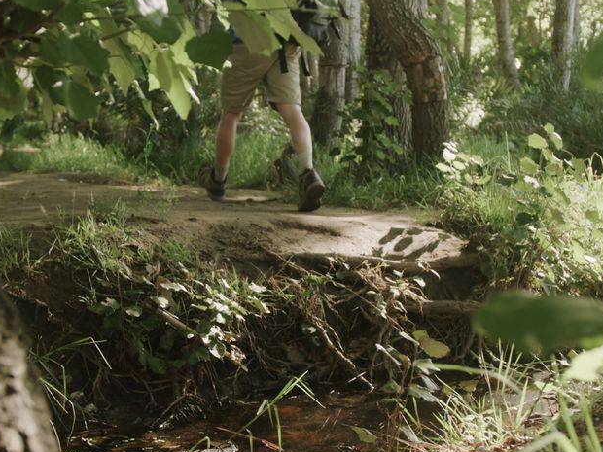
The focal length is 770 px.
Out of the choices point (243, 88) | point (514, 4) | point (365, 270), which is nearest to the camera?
point (365, 270)

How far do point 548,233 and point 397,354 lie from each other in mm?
1462

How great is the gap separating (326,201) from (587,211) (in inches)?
86.1

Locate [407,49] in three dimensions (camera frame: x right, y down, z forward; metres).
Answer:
(0.83, -1.38, 6.02)

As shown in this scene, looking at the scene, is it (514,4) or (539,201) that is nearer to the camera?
(539,201)

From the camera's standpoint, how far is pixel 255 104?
12.4 metres

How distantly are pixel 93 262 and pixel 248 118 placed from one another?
6.84 meters

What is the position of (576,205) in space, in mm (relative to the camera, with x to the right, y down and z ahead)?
(1658, -123, 4617)

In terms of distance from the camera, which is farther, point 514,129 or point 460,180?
point 514,129

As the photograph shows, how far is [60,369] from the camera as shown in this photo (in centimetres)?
336

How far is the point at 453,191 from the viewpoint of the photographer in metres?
5.09

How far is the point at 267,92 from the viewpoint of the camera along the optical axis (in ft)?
16.6

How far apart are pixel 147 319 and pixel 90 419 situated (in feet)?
1.56

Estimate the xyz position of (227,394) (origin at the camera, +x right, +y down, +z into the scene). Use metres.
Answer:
(-0.34, 0.78, 3.60)

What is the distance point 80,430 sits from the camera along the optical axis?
3245 millimetres

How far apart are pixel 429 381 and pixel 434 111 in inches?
148

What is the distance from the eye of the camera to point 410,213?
534 centimetres

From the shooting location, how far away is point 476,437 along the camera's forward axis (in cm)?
252

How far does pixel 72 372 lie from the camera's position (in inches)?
134

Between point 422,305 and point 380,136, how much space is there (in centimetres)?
241

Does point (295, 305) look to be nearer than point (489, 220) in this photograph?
Yes

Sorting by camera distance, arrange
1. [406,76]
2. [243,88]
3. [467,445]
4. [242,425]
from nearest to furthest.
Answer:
[467,445] < [242,425] < [243,88] < [406,76]

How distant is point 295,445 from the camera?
10.2 feet
